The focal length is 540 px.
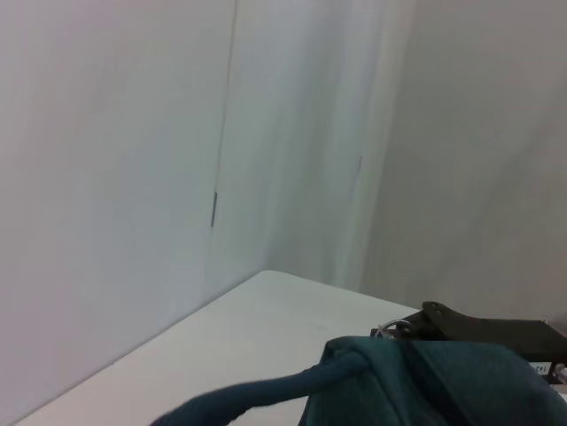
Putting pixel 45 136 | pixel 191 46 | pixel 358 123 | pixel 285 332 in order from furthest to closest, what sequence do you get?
pixel 358 123
pixel 285 332
pixel 191 46
pixel 45 136

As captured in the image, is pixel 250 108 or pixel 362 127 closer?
pixel 250 108

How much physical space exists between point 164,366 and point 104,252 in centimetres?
14.1

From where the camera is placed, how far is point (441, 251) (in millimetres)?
1635

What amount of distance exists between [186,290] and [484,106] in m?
1.200

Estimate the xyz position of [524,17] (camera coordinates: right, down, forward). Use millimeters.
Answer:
(661, -531, 1456)

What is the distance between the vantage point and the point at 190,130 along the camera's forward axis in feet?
1.781

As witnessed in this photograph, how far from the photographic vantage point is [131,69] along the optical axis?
43.6cm

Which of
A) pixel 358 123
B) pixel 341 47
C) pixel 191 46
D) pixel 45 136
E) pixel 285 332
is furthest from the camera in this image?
pixel 358 123

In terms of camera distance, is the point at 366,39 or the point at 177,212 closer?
the point at 177,212

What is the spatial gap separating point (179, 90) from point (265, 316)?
31.7 cm

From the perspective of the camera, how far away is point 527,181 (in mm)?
1530

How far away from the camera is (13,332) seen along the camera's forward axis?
1.266 ft

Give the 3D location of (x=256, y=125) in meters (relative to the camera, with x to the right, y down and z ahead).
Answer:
(-0.027, -0.116, 0.693)

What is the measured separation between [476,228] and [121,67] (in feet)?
4.506

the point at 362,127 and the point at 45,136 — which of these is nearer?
the point at 45,136

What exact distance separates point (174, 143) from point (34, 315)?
0.203 metres

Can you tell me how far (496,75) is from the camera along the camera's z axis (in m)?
1.503

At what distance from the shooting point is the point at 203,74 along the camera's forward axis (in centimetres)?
54.1

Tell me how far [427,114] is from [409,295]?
556 mm

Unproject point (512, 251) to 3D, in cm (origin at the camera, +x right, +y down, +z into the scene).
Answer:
(68.0, 10.3, 157.6)

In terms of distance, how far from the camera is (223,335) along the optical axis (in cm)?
61.8

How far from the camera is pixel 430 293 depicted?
1671 mm
